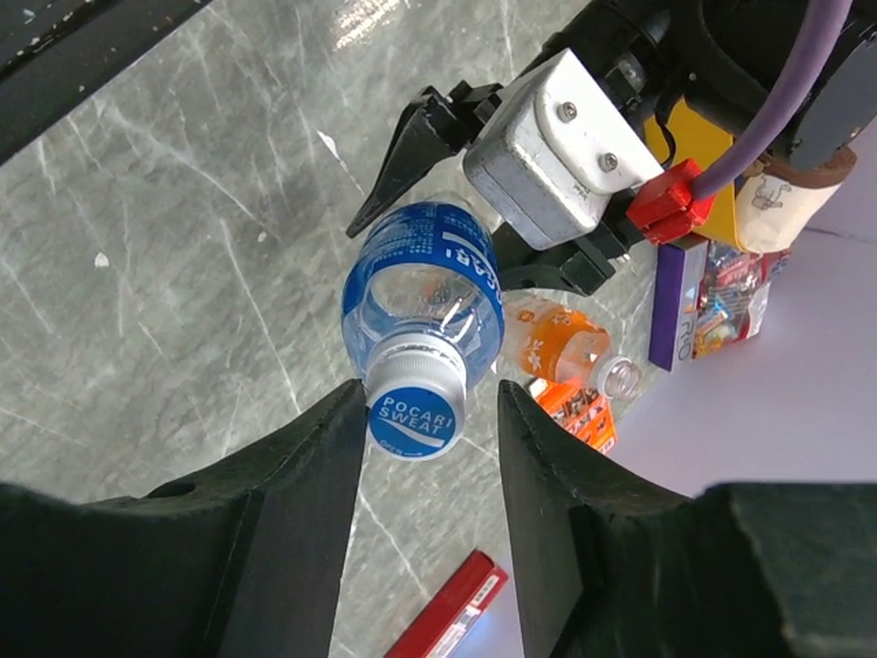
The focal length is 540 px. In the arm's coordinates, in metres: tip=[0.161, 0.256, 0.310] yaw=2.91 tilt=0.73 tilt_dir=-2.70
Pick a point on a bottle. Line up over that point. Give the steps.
Bottle: at (421, 305)
Where the gripper would land: (429, 392)
Gap right in the image ≈ 0.017 m
Gap up in the image ≈ 0.010 m
Image right, in the arm's axes = (cos(yaw), sin(yaw)) = (cos(2.91), sin(2.91)) = (-0.973, 0.230)
Image up, in the arm's axes = (-sin(yaw), cos(yaw)) = (-0.230, -0.973)
Move = gap right × image right + gap up × image up = 0.017 × (-0.973, 0.230) + 0.010 × (-0.230, -0.973) = (-0.019, -0.006) m
Target = tip + move = (0.161, 0.256) + (-0.019, -0.006) = (0.142, 0.250) m
Length of the move = √((-0.019)² + (-0.006)²) = 0.01992 m
Already lined up (within 0.02 m)? 0.01992 < 0.02, so yes
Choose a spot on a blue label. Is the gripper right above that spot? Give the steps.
Blue label: at (413, 424)
Where the gripper would land: (429, 392)
Gap right in the image ≈ -0.006 m
Gap up in the image ≈ -0.009 m
Image right, in the arm's axes = (cos(yaw), sin(yaw)) = (cos(2.91), sin(2.91)) = (-0.973, 0.230)
Image up, in the arm's axes = (-sin(yaw), cos(yaw)) = (-0.230, -0.973)
Move = gap right × image right + gap up × image up = -0.006 × (-0.973, 0.230) + (-0.009) × (-0.230, -0.973) = (0.008, 0.007) m
Target = tip + move = (0.161, 0.256) + (0.008, 0.007) = (0.169, 0.263) m
Length of the move = √(0.008² + 0.007²) = 0.011 m
Lined up (within 0.02 m)? 0.011 < 0.02, so yes
